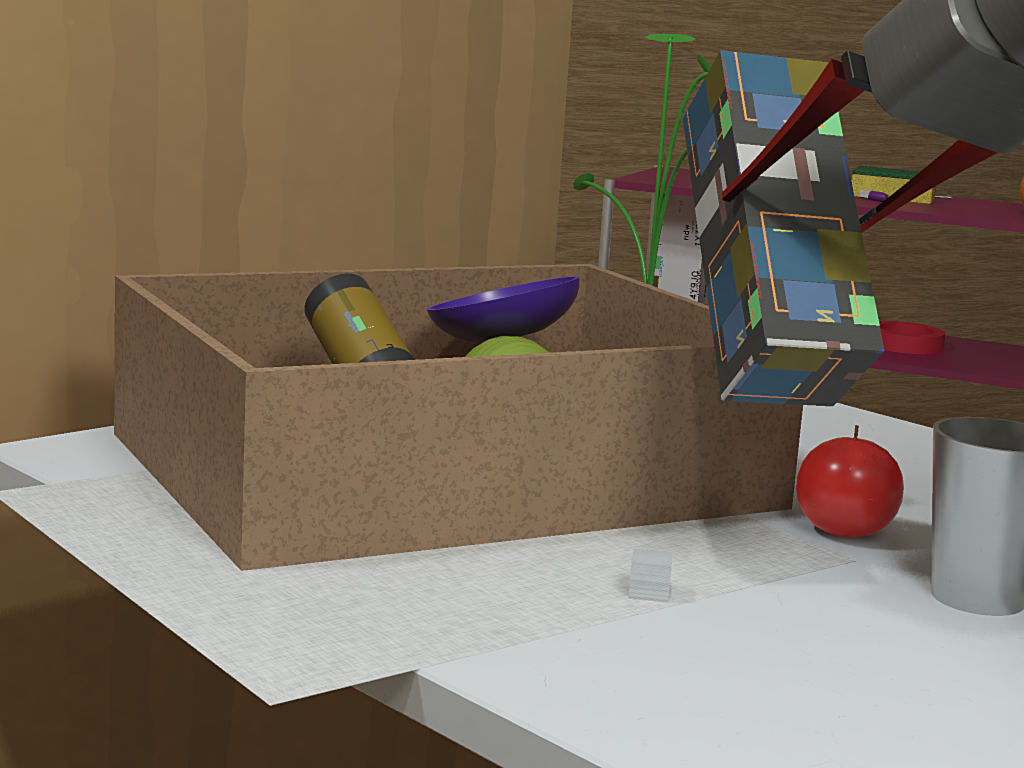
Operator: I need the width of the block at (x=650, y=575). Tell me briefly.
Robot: Around 1 inch across.
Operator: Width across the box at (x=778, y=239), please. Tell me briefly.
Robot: About 4 inches, judging by the image.
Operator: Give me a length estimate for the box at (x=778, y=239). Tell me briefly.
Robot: Best guess, 8 inches.
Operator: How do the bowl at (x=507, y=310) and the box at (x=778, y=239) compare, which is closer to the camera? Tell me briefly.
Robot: Looks like the box.
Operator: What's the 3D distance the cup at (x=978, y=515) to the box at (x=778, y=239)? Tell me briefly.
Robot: Approximately 8 inches.
